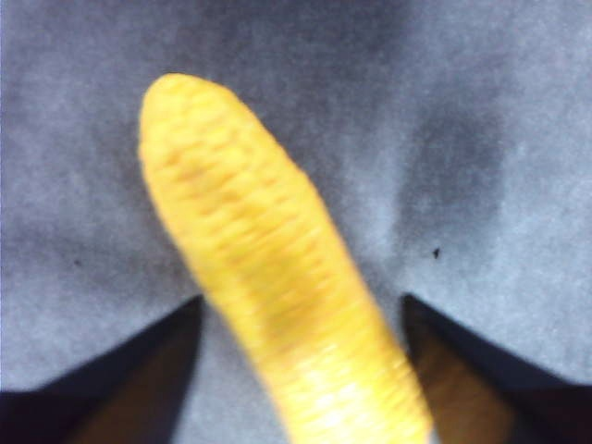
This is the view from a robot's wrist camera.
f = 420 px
Question: Please report the distance between the lens and the spot at 377,246. [m]
Answer: 0.150 meters, roughly.

Question: How far back from the lens is the spot at 470,333? [m]
Answer: Approximately 0.102 meters.

Question: What's the camera's distance to the spot at 254,319? [m]
Answer: The spot at 254,319 sits about 0.105 meters away.

Question: Please tell me the depth of the spot at 329,277 as seen from the camera. [m]
Answer: Close to 0.107 meters.

